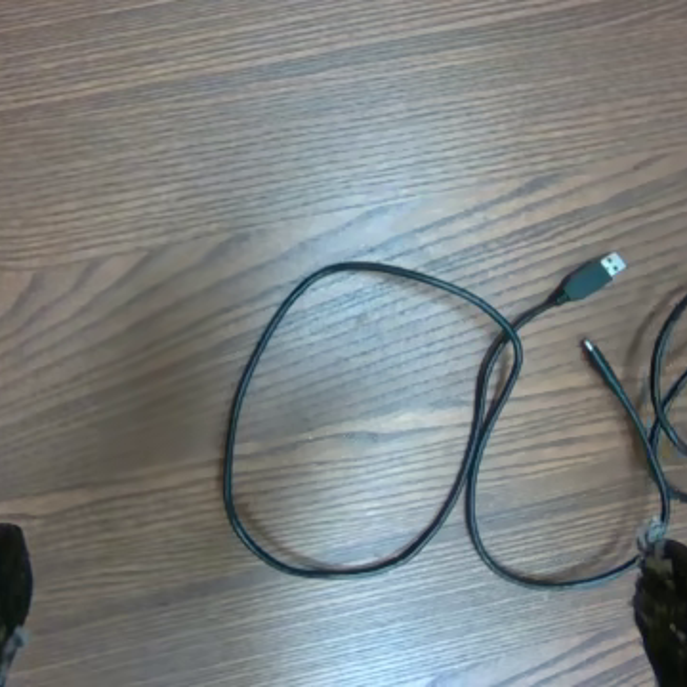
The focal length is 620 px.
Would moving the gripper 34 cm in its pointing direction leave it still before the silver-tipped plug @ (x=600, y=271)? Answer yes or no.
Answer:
no
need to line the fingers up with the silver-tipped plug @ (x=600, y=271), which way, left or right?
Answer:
right
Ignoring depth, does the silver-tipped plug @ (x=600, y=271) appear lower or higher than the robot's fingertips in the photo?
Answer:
higher
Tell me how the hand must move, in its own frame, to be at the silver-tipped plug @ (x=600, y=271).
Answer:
15.0 cm to the right, 4.9 cm down, 27.4 cm forward
